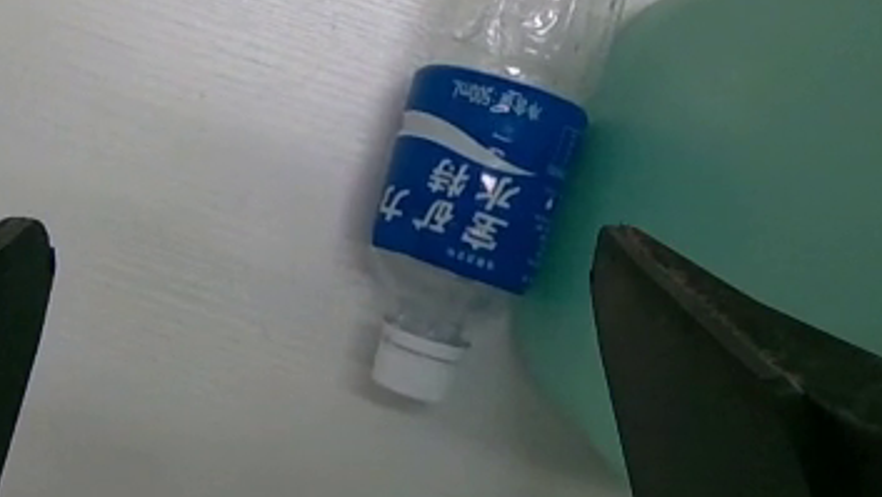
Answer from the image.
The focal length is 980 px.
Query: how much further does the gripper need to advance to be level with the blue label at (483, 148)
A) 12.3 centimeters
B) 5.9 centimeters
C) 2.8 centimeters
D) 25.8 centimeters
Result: A
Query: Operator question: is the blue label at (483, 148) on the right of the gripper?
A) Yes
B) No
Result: A
